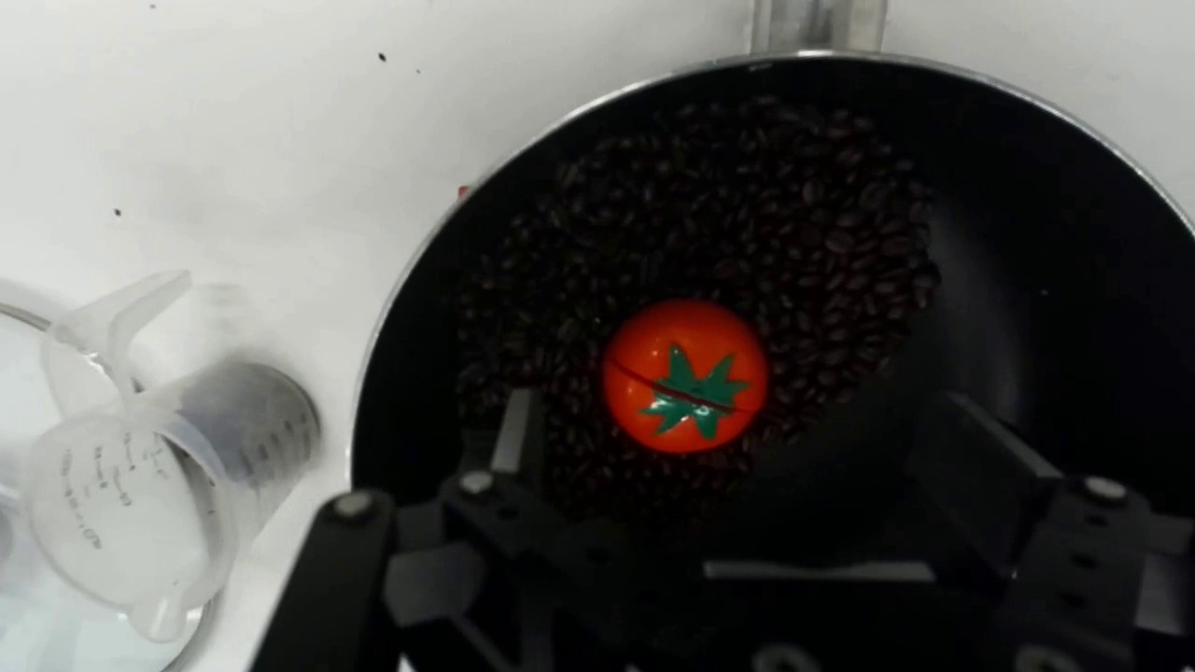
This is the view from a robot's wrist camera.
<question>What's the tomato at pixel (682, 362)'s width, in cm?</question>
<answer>That'd be about 6.1 cm.</answer>
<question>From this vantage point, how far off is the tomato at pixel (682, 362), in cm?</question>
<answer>Its depth is about 24.9 cm.</answer>
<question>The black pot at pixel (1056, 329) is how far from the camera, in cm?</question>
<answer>22.6 cm.</answer>
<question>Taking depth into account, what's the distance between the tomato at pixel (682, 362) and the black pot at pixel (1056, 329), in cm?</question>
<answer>That's roughly 12.3 cm.</answer>
